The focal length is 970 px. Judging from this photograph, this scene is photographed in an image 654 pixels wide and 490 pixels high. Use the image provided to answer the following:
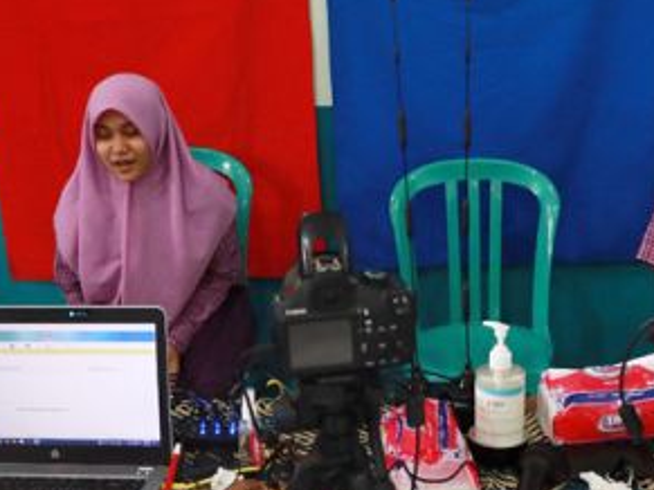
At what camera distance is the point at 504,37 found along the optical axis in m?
2.74

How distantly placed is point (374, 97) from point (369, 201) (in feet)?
0.99

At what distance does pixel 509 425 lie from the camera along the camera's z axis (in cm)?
146

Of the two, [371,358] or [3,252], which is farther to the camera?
[3,252]

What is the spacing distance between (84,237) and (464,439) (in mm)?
1375

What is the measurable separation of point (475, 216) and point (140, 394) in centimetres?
139

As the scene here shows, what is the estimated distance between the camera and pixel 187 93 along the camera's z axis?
9.60 feet

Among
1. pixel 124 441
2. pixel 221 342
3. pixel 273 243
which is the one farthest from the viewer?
pixel 273 243

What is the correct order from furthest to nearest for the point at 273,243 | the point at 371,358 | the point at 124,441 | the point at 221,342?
1. the point at 273,243
2. the point at 221,342
3. the point at 124,441
4. the point at 371,358

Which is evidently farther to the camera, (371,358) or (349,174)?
(349,174)

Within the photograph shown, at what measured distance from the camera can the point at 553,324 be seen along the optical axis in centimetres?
305

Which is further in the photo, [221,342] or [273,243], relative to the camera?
[273,243]

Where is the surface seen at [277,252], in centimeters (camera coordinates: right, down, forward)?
(-15, 3, 303)

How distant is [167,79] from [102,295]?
28.0 inches

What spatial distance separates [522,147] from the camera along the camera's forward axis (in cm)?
281

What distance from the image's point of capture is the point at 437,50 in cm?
277

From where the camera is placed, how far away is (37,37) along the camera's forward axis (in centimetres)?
298

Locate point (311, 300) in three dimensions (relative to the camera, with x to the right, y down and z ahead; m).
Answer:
(-0.02, 0.06, 1.08)

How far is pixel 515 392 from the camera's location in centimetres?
144

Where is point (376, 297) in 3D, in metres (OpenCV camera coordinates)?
(0.06, 0.06, 1.10)

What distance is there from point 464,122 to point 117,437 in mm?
1602

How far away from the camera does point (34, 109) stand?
3.04 metres

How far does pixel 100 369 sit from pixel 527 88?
65.9 inches
